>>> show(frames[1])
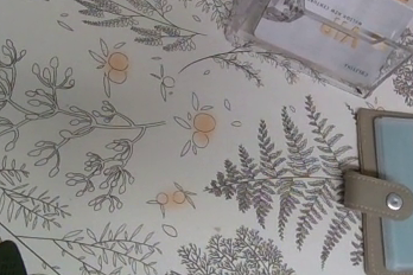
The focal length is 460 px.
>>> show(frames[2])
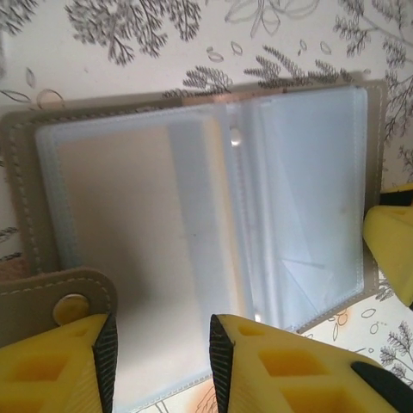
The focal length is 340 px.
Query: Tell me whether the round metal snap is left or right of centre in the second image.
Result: Left.
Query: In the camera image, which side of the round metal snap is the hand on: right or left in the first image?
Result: Left.
